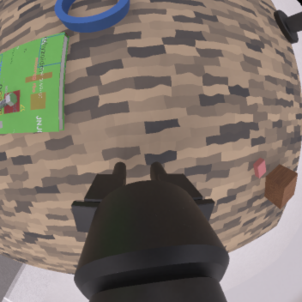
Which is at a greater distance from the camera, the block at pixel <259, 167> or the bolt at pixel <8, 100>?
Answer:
block
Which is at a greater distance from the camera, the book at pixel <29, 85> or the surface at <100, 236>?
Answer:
book at pixel <29, 85>
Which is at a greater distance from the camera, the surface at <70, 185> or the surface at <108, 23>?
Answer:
surface at <70, 185>
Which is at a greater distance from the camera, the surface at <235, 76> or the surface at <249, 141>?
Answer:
surface at <249, 141>
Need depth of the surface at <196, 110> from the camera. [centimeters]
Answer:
17.2
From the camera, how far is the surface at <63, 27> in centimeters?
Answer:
11.5
